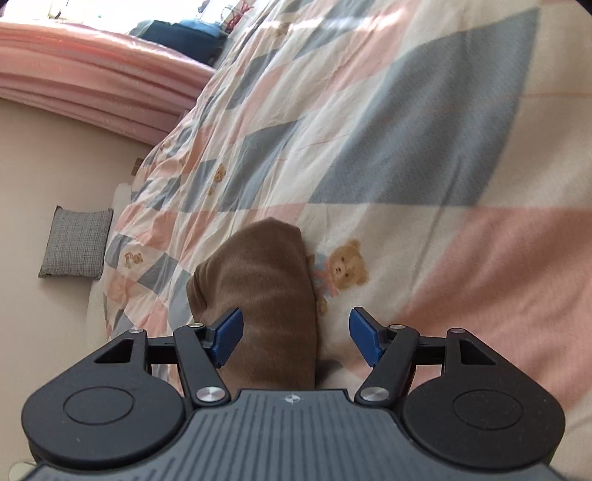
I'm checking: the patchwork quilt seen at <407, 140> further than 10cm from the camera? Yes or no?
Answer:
yes
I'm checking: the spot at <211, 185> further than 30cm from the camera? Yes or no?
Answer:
yes
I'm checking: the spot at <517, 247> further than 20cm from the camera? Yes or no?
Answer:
no
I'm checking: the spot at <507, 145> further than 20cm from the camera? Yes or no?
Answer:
no
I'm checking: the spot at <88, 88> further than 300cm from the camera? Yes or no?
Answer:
no
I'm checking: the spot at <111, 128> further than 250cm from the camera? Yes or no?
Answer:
no
